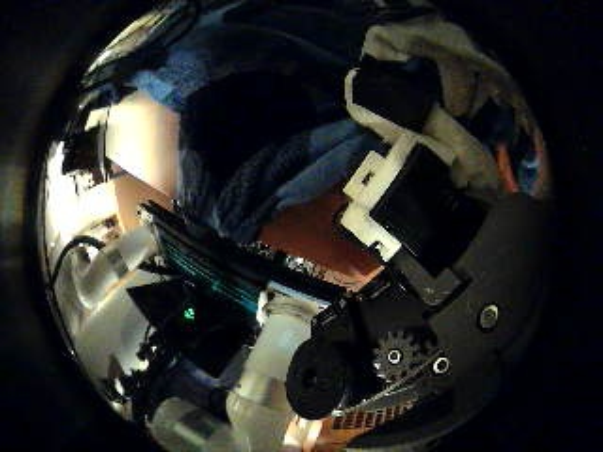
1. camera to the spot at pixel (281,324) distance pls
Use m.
The depth is 0.194m.
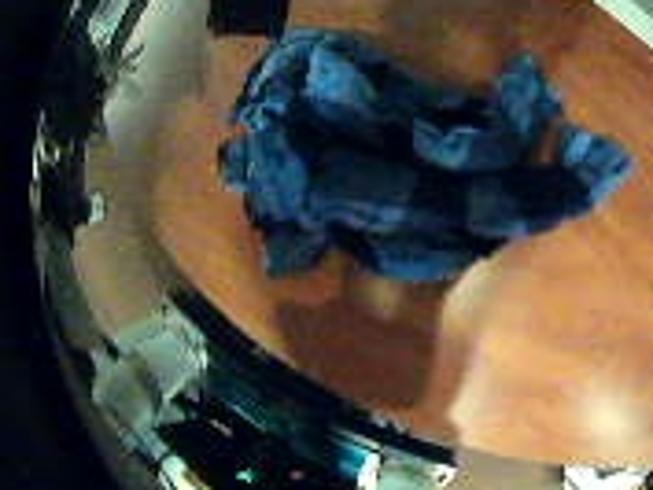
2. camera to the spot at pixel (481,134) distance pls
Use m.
The depth is 0.182m.
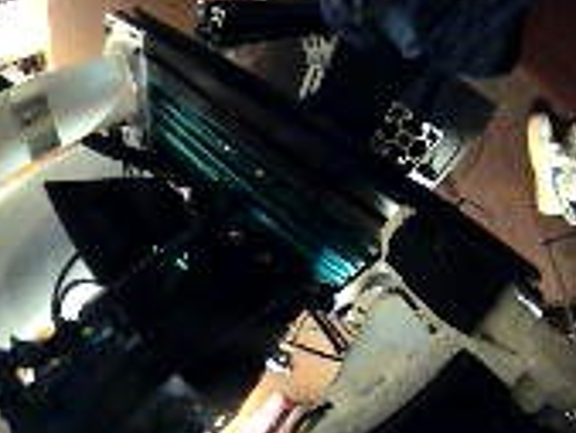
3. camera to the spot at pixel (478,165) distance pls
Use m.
The depth is 0.693m.
